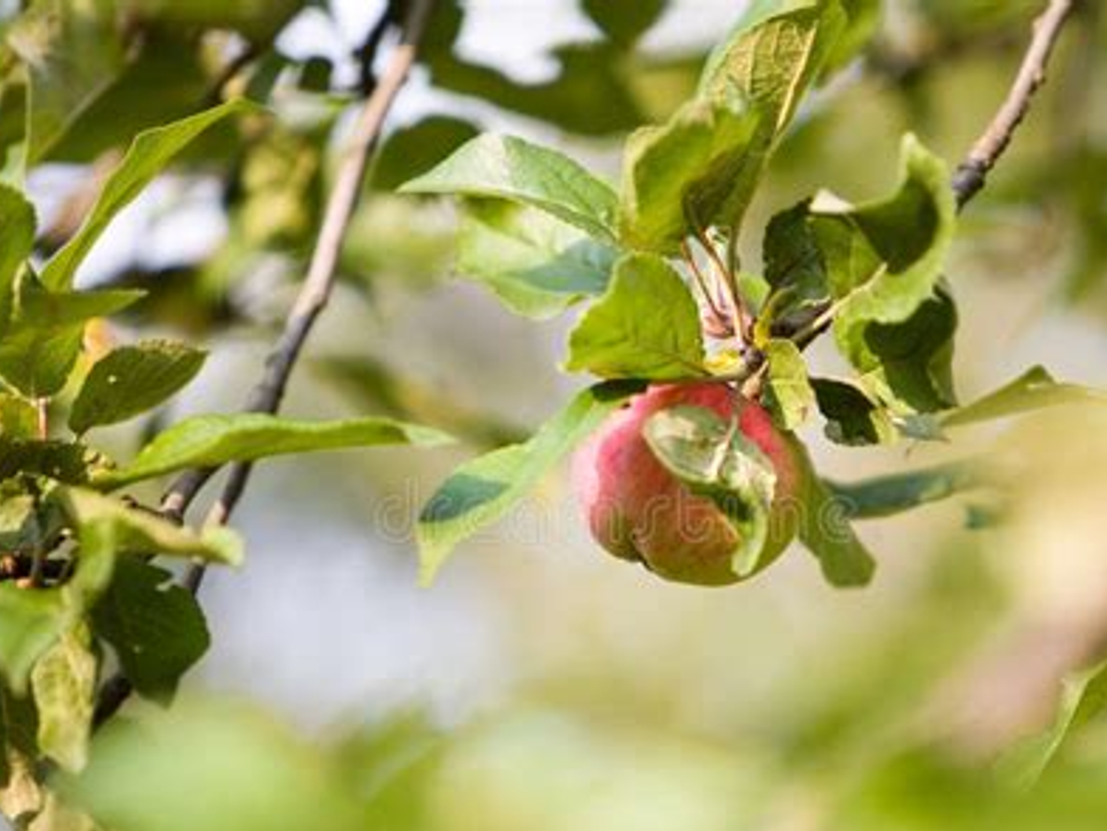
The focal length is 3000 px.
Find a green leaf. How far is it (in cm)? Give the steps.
Position in the image: (258, 442)
Edges: (94, 479), (447, 436)
Span in pixels = √((447 − 94)² + (479 − 436)²) = 356 px
Actual span ≈ 8.8 cm
Depth = focal length × actual span / span in pixels = 3000 × 8.8 / 356 = 74.2 cm
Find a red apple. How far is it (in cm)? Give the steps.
Position in the image: (667, 501)
Edges: (574, 479), (794, 504)
Span in pixels = √((794 − 574)² + (504 − 479)²) = 221 px
Actual span ≈ 6.1 cm
Depth = focal length × actual span / span in pixels = 3000 × 6.1 / 221 = 82.8 cm
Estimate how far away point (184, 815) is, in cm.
52.5
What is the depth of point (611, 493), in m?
0.827
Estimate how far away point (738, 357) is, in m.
0.813
